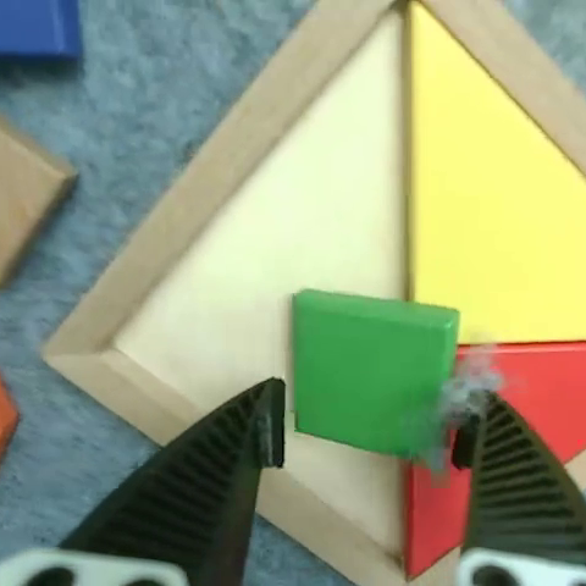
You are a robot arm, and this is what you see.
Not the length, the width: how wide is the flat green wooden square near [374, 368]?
Approx. 3.6 cm
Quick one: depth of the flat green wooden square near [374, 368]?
Approx. 11.9 cm
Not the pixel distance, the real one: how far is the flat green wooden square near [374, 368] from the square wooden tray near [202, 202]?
Approx. 5.1 cm
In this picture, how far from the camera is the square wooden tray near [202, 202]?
Approx. 11.4 cm
